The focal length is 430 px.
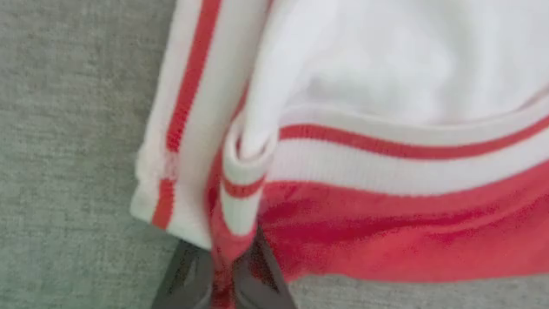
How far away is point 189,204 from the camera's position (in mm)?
89

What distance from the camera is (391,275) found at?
105 mm

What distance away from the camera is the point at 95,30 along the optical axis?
0.09 meters

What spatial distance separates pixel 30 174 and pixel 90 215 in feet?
0.05

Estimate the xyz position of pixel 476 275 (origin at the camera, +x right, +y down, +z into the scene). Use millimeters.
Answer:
(50, 30, 111)

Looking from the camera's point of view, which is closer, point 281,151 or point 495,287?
point 281,151

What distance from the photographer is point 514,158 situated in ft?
0.35

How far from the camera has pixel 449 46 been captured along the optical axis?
10.1 cm

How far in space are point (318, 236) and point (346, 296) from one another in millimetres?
20

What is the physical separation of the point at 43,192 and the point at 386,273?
8.2 centimetres

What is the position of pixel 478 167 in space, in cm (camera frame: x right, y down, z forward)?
(4.6, 0.3, 10.4)

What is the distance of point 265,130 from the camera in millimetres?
88

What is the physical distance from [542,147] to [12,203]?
12.2 centimetres

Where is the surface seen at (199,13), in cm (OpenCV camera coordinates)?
(-1.6, -2.9, 9.0)

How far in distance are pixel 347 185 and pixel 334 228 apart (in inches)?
0.40

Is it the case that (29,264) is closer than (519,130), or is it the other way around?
(29,264)

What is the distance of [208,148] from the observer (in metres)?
0.09

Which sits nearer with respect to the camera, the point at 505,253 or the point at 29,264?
the point at 29,264

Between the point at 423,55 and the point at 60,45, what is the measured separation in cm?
7.8

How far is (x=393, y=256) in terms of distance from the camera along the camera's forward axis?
0.10 m

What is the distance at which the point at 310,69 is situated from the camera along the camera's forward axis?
0.308 feet
